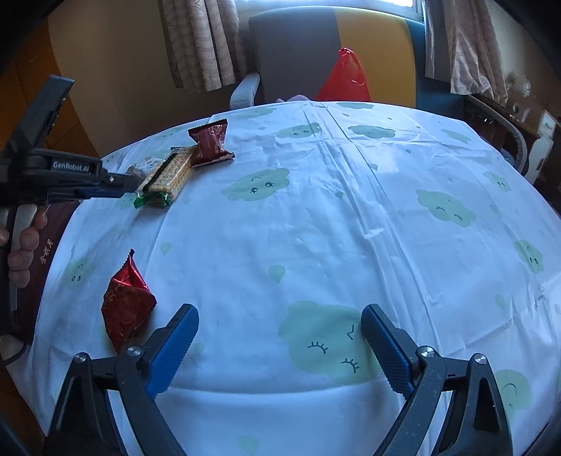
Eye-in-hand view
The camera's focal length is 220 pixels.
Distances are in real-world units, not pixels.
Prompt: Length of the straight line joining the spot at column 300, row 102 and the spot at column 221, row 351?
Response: ~40.5 cm

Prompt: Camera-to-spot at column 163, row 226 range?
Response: ~18.6 cm

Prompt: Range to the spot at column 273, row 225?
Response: ~16.8 cm

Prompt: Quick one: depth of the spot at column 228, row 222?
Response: ~17.7 cm

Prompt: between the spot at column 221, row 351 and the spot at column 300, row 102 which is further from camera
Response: the spot at column 300, row 102

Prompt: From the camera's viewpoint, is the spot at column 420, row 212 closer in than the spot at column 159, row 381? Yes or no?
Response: no

